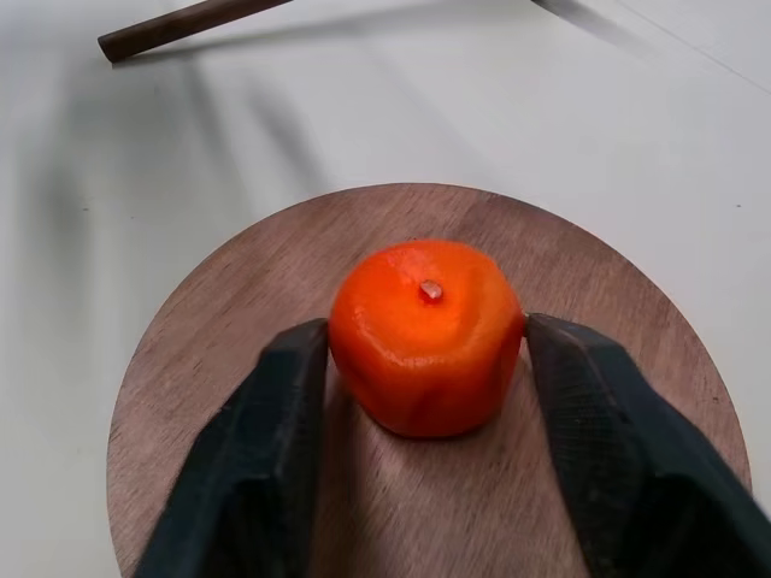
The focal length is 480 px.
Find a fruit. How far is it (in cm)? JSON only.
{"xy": [427, 319], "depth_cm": 9.0}
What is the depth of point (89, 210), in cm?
17.5
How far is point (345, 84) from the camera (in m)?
0.229
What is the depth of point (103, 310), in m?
0.145
